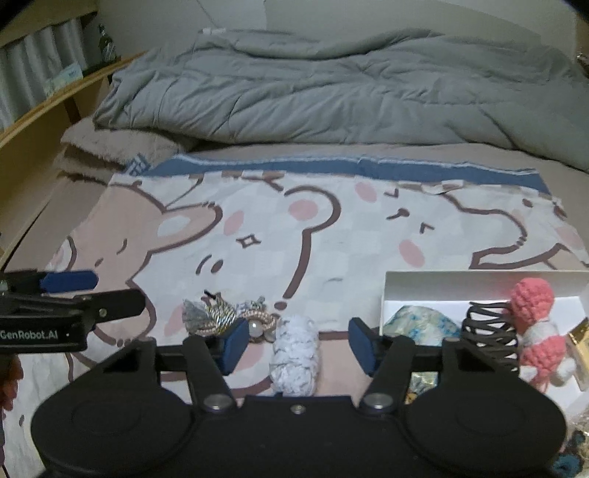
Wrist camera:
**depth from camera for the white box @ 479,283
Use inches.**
9.5in

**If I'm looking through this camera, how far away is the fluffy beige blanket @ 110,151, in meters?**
0.537m

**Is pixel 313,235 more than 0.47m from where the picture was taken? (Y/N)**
N

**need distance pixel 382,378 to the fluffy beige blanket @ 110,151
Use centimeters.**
75.5cm

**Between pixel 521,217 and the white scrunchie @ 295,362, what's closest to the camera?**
the white scrunchie @ 295,362

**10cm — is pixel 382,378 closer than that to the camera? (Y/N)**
Y

